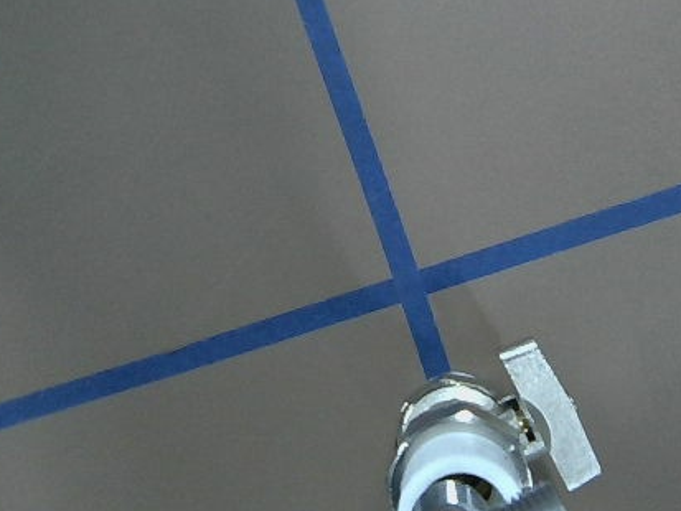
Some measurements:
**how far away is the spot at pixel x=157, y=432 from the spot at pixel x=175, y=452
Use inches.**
0.4

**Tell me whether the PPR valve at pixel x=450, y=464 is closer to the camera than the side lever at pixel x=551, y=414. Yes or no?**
yes

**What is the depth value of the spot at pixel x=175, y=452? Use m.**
0.306

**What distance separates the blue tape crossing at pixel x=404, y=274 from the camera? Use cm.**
28.6

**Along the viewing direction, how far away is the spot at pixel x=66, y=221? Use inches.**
12.0

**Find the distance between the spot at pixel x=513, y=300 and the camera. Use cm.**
28.1

